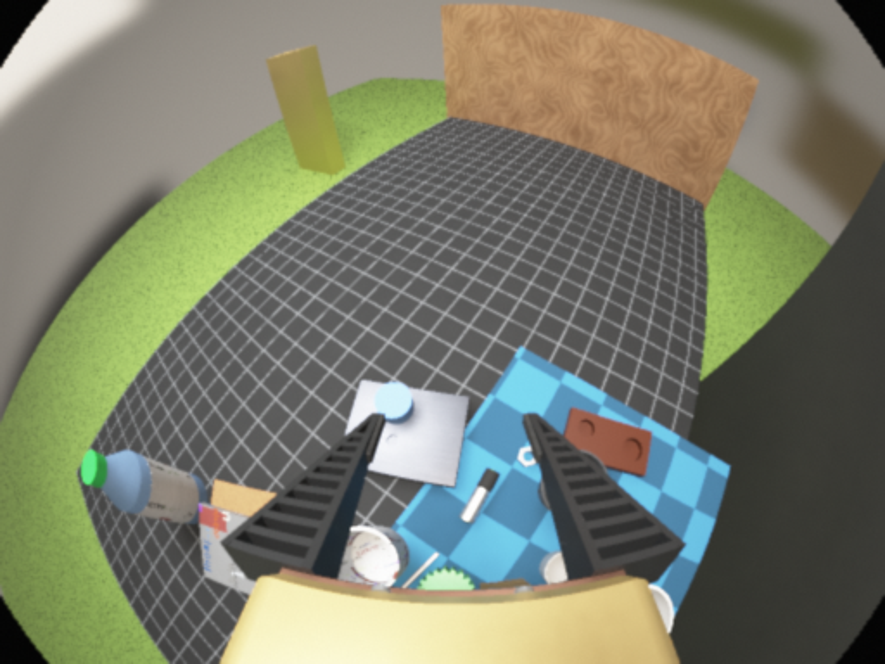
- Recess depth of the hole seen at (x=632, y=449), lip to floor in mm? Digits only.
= 7
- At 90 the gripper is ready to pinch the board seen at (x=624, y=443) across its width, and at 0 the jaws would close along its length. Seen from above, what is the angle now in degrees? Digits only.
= 22
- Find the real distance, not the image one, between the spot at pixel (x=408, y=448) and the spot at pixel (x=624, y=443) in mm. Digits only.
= 207
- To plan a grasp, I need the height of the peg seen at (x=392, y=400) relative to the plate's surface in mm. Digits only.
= 19
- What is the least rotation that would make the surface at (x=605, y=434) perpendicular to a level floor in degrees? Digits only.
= 90
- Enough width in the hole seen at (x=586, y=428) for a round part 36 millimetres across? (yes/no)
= No
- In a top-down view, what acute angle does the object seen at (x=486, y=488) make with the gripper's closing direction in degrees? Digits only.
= 61
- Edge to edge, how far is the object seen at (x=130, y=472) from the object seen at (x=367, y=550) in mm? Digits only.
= 174
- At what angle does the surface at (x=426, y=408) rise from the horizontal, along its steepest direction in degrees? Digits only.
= 0
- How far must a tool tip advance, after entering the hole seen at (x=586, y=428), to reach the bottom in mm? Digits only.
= 6
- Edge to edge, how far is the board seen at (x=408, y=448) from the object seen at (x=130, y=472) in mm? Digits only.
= 171
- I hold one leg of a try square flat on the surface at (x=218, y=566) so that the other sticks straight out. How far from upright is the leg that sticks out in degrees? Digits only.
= 13
